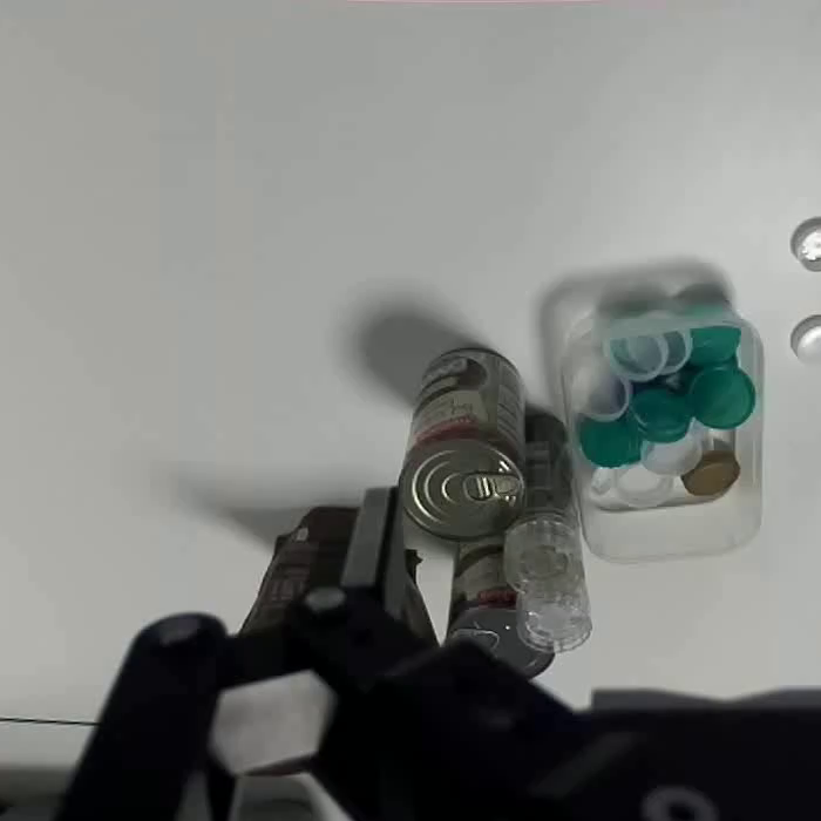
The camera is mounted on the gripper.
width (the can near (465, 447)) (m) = 0.066
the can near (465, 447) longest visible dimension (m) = 0.126
